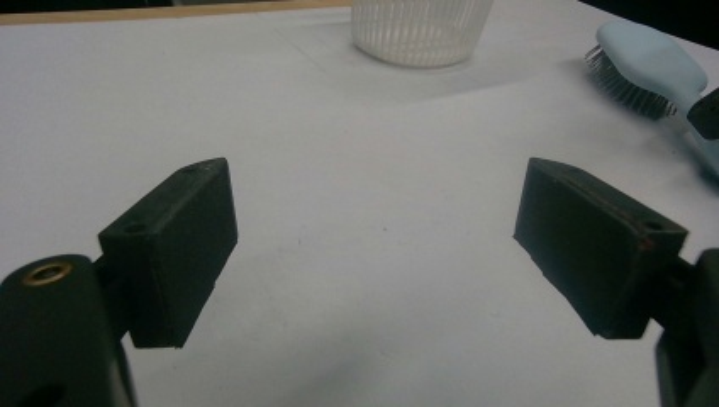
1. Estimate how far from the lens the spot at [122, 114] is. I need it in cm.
Approx. 22.7 centimeters
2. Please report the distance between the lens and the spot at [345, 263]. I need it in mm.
Approx. 165 millimeters
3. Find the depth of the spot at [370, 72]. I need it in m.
Approx. 0.317 meters
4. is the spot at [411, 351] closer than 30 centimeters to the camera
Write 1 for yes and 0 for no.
1
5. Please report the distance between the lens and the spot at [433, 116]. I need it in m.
Approx. 0.274 meters
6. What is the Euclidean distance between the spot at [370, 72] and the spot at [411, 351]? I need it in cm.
Approx. 24.7 centimeters
